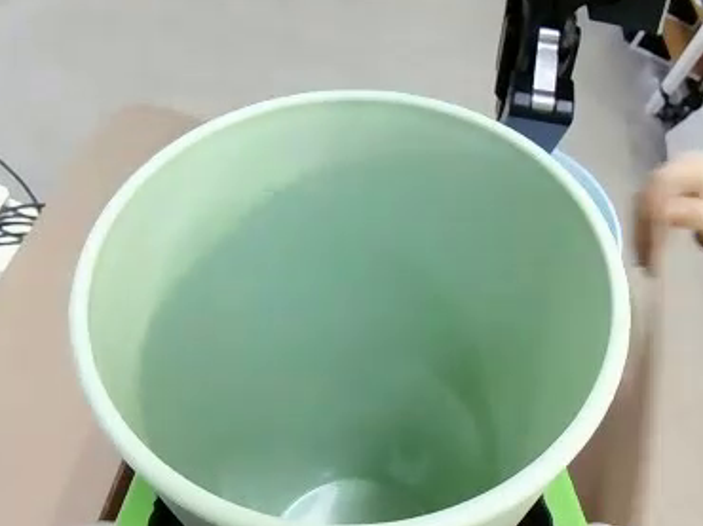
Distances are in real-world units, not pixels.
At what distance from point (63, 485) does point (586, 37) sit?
2.929m

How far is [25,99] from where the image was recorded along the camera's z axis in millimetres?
1756

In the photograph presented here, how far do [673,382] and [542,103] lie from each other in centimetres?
185.0

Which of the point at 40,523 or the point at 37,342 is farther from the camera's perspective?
the point at 37,342

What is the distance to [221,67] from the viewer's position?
203.9cm

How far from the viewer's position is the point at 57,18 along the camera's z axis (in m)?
1.973

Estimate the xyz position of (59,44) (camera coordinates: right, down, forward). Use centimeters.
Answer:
(-88.9, -67.0, 190.8)

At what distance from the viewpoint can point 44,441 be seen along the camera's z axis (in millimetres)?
456

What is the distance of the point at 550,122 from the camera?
0.869 ft

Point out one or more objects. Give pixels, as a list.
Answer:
- pale green cup [346, 367]

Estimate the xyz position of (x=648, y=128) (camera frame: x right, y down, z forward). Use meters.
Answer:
(1.178, -0.535, 2.525)

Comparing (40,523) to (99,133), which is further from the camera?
(99,133)

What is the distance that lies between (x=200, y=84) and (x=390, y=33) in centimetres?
78.4

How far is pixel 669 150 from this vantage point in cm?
233.2

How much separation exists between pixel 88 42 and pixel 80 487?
5.992ft

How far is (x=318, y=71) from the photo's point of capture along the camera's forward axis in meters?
2.144

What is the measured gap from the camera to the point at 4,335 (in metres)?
0.492
